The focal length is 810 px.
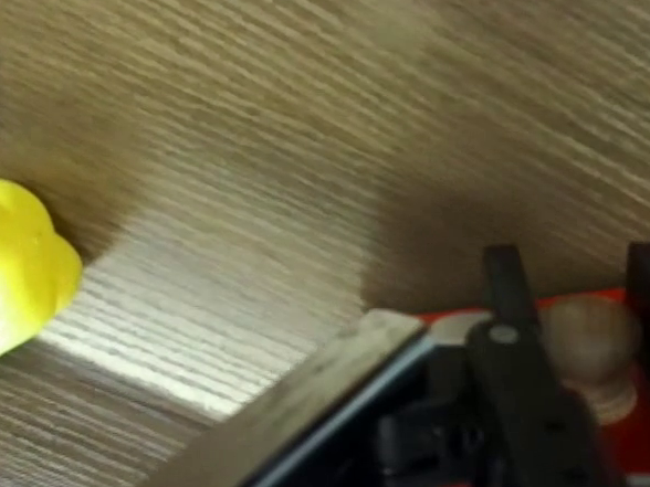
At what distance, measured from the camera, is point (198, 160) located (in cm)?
21.4

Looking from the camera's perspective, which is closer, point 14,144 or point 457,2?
point 457,2

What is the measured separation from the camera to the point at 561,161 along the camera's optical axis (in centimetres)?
19.7

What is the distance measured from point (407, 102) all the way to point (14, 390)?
0.147m

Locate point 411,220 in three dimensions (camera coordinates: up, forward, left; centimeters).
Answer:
(0.6, 21.1, -2.3)

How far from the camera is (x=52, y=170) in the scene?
22.2 cm

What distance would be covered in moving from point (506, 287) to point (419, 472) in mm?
39

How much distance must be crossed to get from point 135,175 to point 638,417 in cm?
13.8

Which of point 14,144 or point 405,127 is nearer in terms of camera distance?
point 405,127

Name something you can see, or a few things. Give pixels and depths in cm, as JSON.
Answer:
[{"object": "round wooden knob", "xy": [590, 339], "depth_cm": 15.5}]

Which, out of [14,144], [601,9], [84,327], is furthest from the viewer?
[84,327]

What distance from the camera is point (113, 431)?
258 millimetres

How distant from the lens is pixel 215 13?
19.6 cm

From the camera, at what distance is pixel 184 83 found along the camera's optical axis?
20.6cm

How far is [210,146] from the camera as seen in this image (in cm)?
21.2

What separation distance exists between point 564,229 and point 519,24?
5.4 cm

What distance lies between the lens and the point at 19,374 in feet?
0.834

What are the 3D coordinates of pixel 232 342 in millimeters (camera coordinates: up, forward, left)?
(-28, 237, 25)
